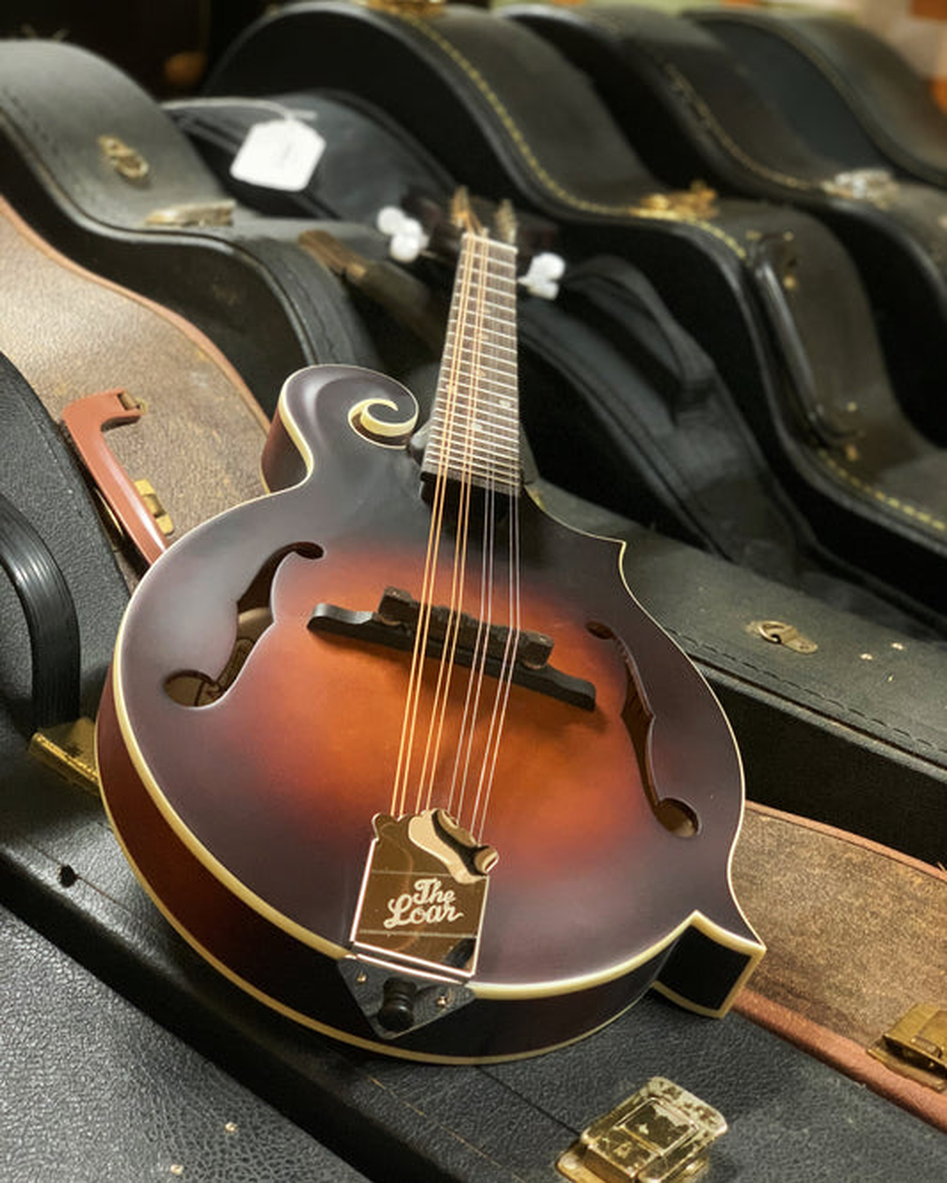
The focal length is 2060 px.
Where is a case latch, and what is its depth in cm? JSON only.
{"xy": [645, 1139], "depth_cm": 74.4}
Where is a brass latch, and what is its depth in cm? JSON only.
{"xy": [194, 214], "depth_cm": 113.7}
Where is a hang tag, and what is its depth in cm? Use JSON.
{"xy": [279, 155], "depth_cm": 125.2}
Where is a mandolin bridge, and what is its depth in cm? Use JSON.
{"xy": [459, 642], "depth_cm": 80.5}
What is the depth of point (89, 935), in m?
0.790
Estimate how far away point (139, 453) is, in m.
0.975
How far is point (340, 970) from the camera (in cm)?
70.8
